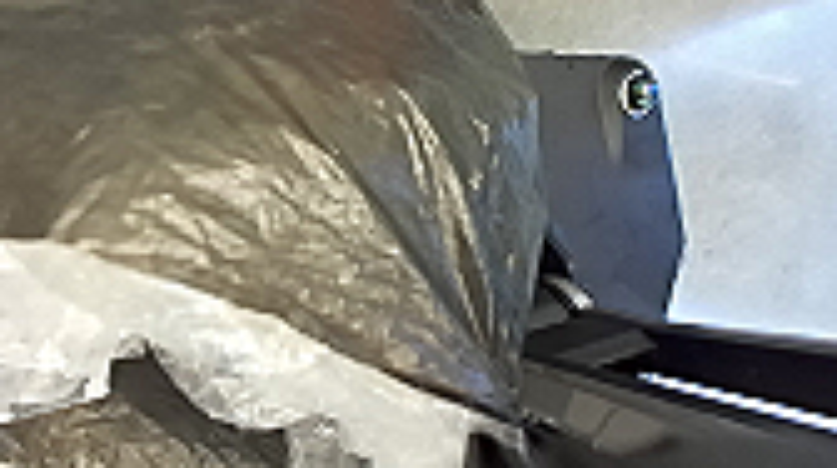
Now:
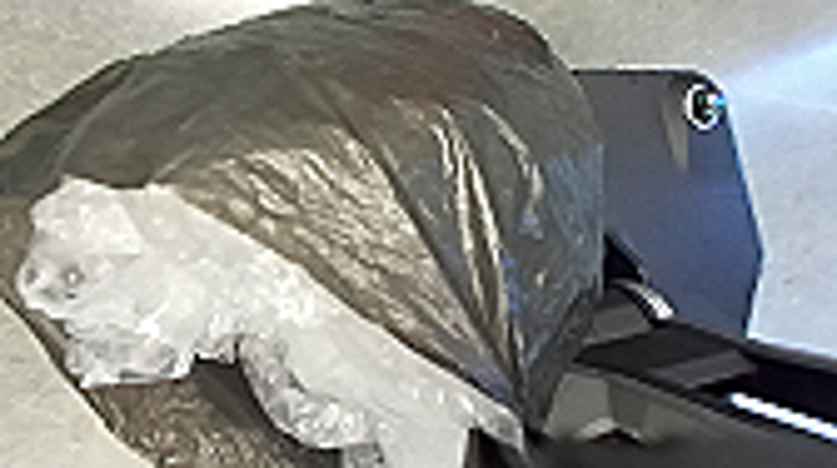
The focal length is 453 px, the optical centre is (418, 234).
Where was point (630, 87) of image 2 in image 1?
[567, 73]
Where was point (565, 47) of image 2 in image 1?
[510, 18]
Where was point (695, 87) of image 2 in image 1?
[630, 73]
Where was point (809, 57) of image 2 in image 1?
[740, 35]
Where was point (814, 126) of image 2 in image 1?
[740, 105]
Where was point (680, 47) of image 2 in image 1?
[621, 22]
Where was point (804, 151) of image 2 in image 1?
[730, 129]
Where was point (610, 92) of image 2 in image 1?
[547, 78]
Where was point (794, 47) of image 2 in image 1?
[728, 25]
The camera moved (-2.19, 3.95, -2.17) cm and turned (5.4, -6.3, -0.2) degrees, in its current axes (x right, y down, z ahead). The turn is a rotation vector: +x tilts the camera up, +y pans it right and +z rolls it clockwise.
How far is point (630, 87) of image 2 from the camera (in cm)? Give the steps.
Same point in image 1: (567, 73)
Lens distortion: small
Without the rotation = (567, 73) rotated by (-5.4, 6.3, 0.2) degrees = (620, 115)
Shift in y = 115 - 87 = 28 px
Pixels from centre = 115 - 234 = -119 px
Depth = (focal length * move down - pixels from centre * move ahead) / shift = (453 * 3.95 - (-119) * (-2.17)) / 28 = (1789.35 - 258.23) / 28 = 1531.12 / 28 = 54.7 cm
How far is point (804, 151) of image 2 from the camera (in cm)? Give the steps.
Same point in image 1: (730, 129)
Lens distortion: small
Without the rotation = (730, 129) rotated by (-5.4, 6.3, 0.2) degrees = (803, 167)
Shift in y = 167 - 151 = 16 px
Pixels from centre = 167 - 234 = -67 px
Depth = (focal length * move down - pixels from centre * move ahead) / shift = (453 * 3.95 - (-67) * (-2.17)) / 16 = (1789.35 - 145.39) / 16 = 1643.96 / 16 = 102.7 cm
